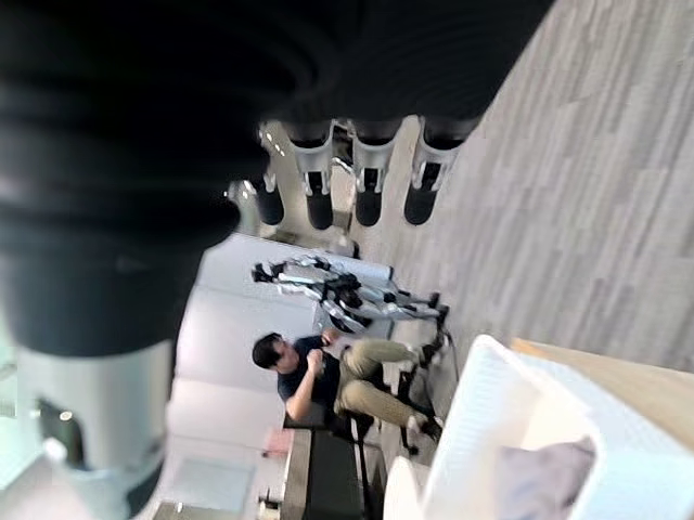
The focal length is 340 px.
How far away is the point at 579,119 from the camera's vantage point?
45.79 inches

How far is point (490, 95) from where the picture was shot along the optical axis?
0.342 feet

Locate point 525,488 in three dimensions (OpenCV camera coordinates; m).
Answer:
(0.198, 0.216, 0.350)

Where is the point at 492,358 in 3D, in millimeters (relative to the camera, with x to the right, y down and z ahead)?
(222, 112, 471)

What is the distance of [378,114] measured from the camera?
0.313ft

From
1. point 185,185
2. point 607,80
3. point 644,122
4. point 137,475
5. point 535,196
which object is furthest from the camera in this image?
point 535,196

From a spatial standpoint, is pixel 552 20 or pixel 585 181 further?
pixel 552 20

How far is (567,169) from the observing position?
1.19m

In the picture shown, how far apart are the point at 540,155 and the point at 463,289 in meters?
0.72

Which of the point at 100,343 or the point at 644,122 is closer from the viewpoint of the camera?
the point at 100,343

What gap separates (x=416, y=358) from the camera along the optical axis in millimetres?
1924

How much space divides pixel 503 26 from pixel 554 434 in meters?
0.56

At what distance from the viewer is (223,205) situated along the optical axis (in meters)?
0.07

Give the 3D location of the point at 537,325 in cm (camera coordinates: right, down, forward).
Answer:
(72.1, 17.2, 120.1)

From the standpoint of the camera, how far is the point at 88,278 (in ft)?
0.22

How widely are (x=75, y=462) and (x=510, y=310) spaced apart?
1.50 meters

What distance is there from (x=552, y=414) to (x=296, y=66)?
0.58 m

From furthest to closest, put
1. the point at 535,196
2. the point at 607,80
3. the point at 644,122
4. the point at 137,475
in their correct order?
the point at 535,196 > the point at 607,80 > the point at 644,122 > the point at 137,475

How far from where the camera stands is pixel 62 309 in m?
0.07

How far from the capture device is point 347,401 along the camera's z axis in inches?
69.44

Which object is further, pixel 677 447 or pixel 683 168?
pixel 683 168

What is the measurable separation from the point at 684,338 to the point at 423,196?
884 mm

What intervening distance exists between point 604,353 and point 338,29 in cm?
114.2
